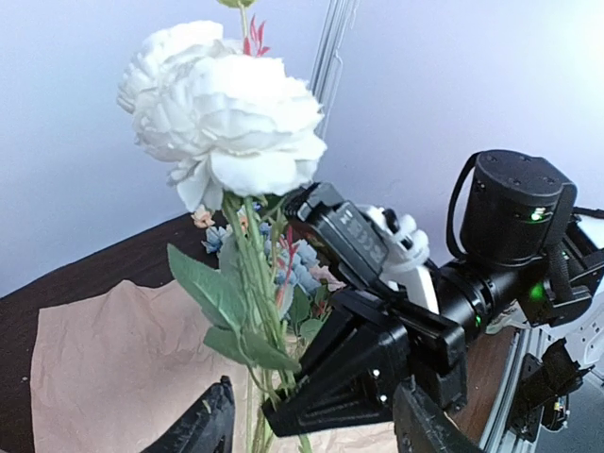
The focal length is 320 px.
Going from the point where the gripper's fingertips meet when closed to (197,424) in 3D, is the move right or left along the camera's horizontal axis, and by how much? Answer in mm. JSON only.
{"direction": "left", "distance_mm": 29}

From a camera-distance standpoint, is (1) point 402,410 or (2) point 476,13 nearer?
(1) point 402,410

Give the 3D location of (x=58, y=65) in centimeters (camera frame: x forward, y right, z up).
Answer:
(30.1, -35.0, 23.6)

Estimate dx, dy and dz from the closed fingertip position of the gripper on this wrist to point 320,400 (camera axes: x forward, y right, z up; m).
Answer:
(0.058, 0.004, -0.035)

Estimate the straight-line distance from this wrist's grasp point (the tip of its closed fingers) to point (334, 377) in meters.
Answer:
0.058

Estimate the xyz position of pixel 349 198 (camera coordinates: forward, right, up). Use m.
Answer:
(0.845, 0.104, 0.099)

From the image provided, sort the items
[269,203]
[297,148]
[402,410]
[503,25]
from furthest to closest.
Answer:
[503,25] → [269,203] → [297,148] → [402,410]

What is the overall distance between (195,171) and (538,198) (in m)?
0.163

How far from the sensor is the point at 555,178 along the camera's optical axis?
0.147 m

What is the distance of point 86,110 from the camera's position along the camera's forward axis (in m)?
0.374

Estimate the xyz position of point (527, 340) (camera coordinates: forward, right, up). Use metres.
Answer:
(0.557, 0.472, -0.229)

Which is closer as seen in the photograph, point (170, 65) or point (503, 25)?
point (170, 65)

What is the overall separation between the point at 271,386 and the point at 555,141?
620mm

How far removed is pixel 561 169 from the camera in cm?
46.7

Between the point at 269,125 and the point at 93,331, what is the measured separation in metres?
0.436

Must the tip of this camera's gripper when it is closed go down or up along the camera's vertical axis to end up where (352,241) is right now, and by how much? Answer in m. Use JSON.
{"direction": "up", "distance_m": 0.050}

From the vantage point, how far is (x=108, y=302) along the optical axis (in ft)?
1.346

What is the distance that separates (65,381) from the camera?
0.291 metres

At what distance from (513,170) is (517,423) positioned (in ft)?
1.576

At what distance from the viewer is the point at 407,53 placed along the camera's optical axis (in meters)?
0.584

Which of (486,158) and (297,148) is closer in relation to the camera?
(297,148)

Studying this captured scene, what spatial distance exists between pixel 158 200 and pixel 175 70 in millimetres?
547

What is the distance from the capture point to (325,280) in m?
0.515

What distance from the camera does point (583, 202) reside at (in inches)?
17.81

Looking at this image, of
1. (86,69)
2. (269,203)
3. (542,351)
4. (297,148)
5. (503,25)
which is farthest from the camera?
(542,351)

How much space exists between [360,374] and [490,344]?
526 mm

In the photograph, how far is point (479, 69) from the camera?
19.72 inches
